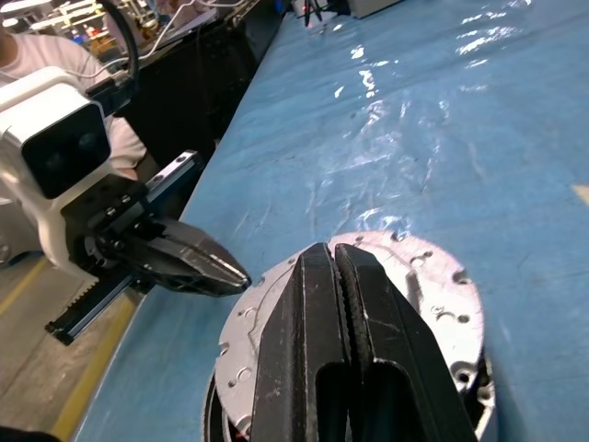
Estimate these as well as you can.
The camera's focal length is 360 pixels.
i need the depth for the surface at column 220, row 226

approximately 287 mm

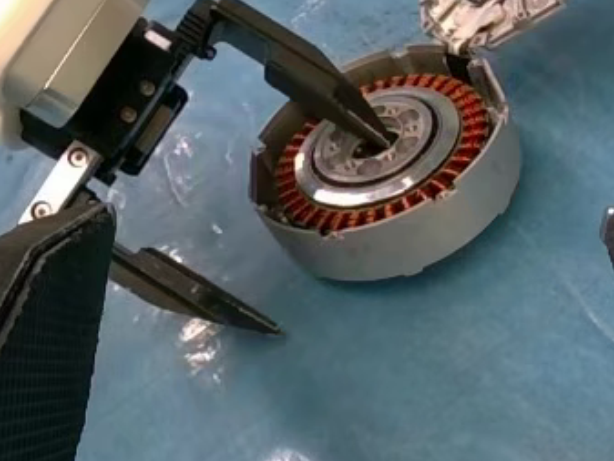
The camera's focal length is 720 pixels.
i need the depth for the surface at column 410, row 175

approximately 229 mm

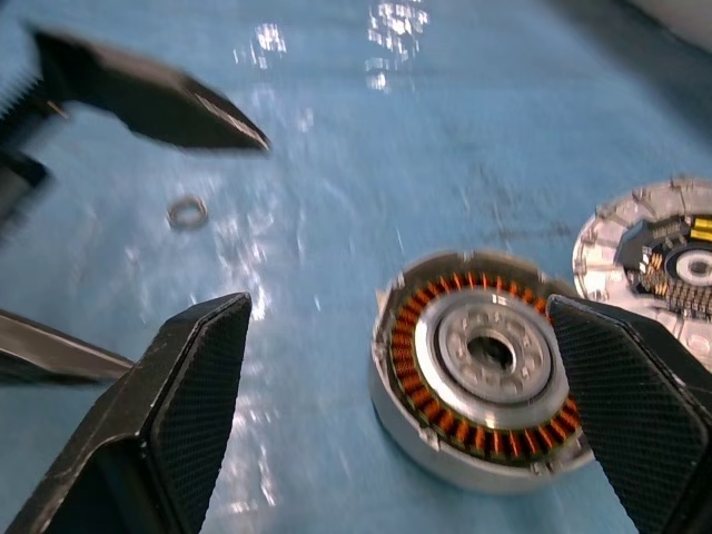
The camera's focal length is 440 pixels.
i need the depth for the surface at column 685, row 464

approximately 62 mm

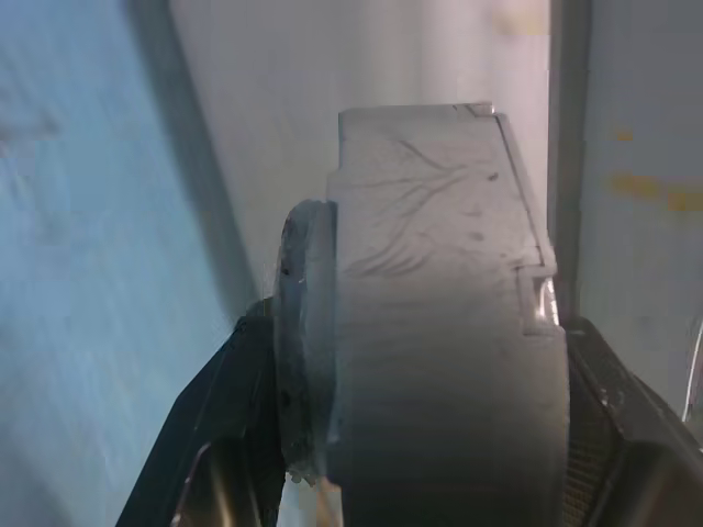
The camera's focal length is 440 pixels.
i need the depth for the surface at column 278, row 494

approximately 77 mm

